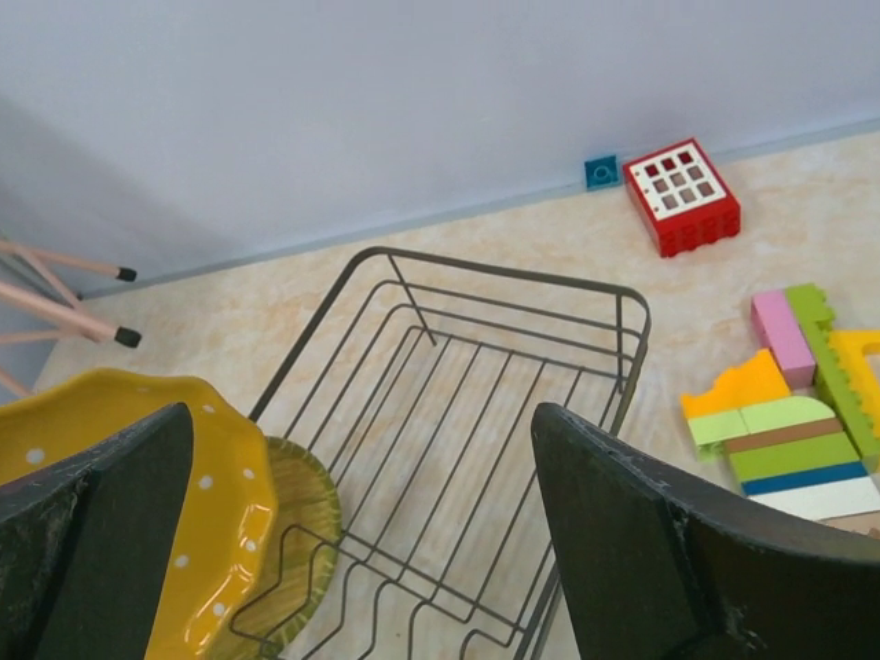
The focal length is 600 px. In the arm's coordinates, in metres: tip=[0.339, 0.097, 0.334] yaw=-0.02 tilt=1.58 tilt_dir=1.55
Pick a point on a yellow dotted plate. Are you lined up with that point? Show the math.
Yellow dotted plate: at (44, 426)
Where the gripper would land if it went straight down: below the image
Offset right in the image: about -0.176 m
Offset up in the image: about 0.060 m
Image right, in the arm's axes = (cos(yaw), sin(yaw)) = (cos(-0.02), sin(-0.02)) = (1.000, -0.020)
Image up, in the arm's axes = (-sin(yaw), cos(yaw)) = (0.020, 1.000)
Move = offset right * image right + offset up * image up = -0.176 * (1.000, -0.020) + 0.060 * (0.020, 1.000) = (-0.175, 0.064) m
New position = tip + move = (0.339, 0.097) + (-0.175, 0.064) = (0.164, 0.161) m
Distance to move = sqrt((-0.175)^2 + 0.064^2) = 0.186 m
Lined up (within 0.02 m)? 0.186 >= 0.02, so no
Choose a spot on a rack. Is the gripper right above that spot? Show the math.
Rack: at (444, 340)
Where the gripper would land if it went straight down: below the image
Offset right in the image: about -0.070 m
Offset up in the image: about 0.283 m
Image right, in the arm's axes = (cos(yaw), sin(yaw)) = (cos(-0.02), sin(-0.02)) = (1.000, -0.020)
Image up, in the arm's axes = (-sin(yaw), cos(yaw)) = (0.020, 1.000)
Move = offset right * image right + offset up * image up = -0.070 * (1.000, -0.020) + 0.283 * (0.020, 1.000) = (-0.064, 0.284) m
New position = tip + move = (0.339, 0.097) + (-0.064, 0.284) = (0.275, 0.381) m
Distance to move = sqrt((-0.064)^2 + 0.284^2) = 0.291 m
Lined up (within 0.02 m)? 0.291 >= 0.02, so no
